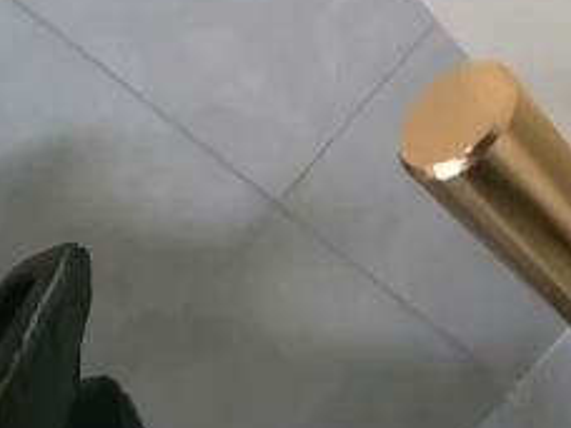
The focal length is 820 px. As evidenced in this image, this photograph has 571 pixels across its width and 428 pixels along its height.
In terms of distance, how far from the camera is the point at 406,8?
655 mm

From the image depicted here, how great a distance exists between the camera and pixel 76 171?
2.190 ft

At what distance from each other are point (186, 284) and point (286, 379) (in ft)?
0.511

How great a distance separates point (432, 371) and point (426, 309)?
85 millimetres

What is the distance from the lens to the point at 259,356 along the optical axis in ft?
2.591

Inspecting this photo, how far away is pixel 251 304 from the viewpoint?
2.489ft

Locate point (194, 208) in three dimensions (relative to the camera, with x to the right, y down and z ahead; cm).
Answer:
(-7.6, -0.3, 70.2)

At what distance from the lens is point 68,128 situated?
0.649 m

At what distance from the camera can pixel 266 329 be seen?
0.775m

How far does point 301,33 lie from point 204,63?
0.079 meters

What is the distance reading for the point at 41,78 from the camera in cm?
63.0

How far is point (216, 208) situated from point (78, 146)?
0.122m

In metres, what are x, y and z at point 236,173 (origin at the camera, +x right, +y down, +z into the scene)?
(-0.040, -0.032, 0.694)

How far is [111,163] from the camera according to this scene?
0.669m

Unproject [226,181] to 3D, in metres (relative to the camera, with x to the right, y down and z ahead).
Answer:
(-0.048, -0.026, 0.694)

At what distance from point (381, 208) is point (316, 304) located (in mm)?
112

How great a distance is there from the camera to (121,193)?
2.243 ft

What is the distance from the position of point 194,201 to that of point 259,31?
151mm
